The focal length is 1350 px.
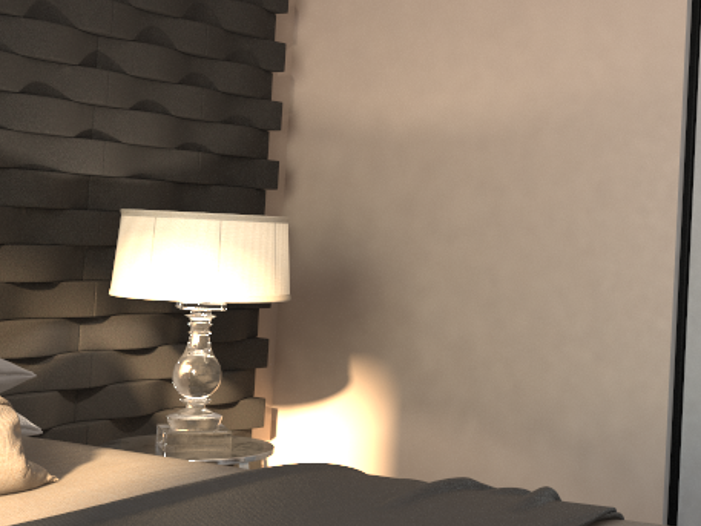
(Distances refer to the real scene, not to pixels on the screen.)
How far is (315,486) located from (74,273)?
1.80 meters

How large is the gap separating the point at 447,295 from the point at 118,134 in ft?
3.77

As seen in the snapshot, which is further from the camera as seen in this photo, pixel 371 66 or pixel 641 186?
pixel 371 66

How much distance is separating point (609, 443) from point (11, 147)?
1915 millimetres

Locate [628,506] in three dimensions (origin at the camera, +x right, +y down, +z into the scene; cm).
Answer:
(85, 76, 416)

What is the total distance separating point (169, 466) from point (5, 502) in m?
0.40

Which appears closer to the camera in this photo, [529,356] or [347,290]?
[529,356]

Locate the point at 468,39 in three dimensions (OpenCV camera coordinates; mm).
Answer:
(383, -743, 4493)

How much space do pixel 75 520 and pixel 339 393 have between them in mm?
2666

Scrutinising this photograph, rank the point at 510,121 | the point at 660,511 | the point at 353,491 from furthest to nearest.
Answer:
the point at 510,121
the point at 660,511
the point at 353,491

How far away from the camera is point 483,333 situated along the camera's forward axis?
14.6 ft

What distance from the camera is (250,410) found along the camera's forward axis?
4699 millimetres

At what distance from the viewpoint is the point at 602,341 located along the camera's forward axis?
4.21 m

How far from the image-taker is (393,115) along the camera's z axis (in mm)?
4659

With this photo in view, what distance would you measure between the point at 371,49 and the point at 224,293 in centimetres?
140

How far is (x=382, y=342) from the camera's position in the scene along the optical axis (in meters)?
4.67

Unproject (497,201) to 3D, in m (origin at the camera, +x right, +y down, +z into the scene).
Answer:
(0.47, -0.20, 4.43)

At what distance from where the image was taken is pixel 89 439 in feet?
13.4

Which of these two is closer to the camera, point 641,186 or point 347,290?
point 641,186

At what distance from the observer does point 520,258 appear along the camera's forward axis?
4381mm

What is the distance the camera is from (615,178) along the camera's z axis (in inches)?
165

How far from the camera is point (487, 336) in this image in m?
4.45

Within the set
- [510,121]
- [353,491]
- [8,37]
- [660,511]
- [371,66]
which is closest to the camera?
[353,491]
